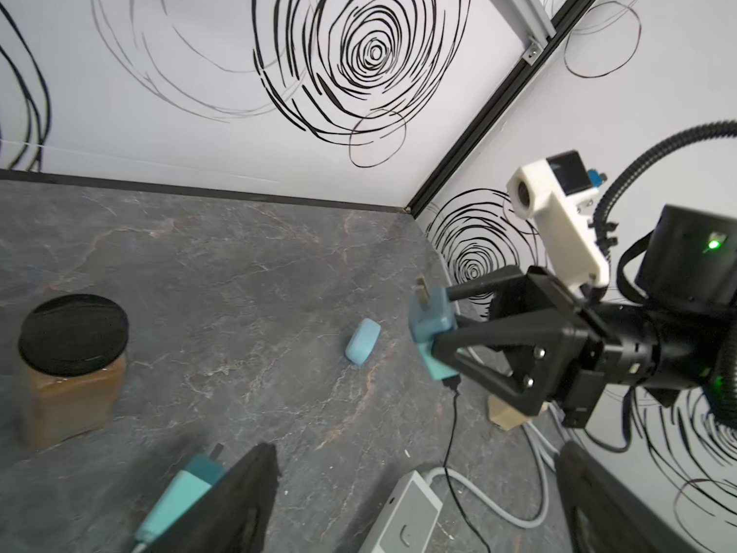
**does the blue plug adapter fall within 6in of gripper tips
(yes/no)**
Yes.

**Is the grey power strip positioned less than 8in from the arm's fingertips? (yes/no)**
No.

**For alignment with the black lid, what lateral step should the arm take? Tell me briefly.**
Something like 7.2in to the left.

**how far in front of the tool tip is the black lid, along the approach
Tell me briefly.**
Estimated 2.8in.

